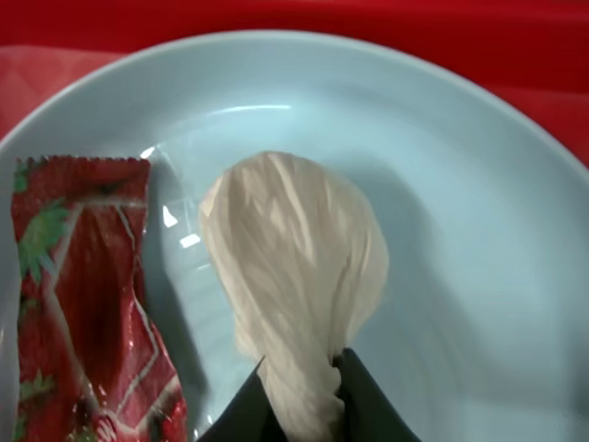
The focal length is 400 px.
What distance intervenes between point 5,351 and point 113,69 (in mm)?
87

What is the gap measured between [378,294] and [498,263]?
0.095ft

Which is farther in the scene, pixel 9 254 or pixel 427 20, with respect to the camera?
pixel 9 254

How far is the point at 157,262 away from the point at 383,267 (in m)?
0.06

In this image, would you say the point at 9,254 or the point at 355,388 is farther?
the point at 9,254

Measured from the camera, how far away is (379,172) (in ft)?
0.31

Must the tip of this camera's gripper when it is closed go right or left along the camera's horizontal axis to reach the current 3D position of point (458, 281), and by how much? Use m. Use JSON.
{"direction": "right", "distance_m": 0.035}

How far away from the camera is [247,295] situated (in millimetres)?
80

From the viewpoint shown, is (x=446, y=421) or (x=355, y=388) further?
(x=446, y=421)

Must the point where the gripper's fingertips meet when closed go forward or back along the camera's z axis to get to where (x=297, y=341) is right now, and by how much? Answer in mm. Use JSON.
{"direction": "back", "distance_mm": 18}

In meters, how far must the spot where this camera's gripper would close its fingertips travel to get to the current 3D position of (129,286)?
0.05

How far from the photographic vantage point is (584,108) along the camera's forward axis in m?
0.09

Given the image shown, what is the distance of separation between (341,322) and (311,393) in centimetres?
1.7

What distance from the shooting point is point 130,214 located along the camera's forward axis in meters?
0.10

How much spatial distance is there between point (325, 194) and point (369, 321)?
33 mm

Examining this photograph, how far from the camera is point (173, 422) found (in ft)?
0.34

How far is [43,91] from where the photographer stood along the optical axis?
4.50 inches

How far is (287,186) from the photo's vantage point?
87 millimetres

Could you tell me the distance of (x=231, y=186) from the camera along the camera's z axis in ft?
0.29

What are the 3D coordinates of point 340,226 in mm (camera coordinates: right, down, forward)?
(10, 1, 88)

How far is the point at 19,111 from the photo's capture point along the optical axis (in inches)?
4.58

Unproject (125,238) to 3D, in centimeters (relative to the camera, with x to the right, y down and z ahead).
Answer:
(-4.2, 0.4, 10.2)

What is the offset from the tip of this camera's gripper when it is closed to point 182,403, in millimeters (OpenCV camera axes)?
(-33, 13, 9)

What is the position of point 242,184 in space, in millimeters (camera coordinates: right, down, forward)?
(-11, -8, 87)

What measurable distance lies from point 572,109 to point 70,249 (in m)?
0.12
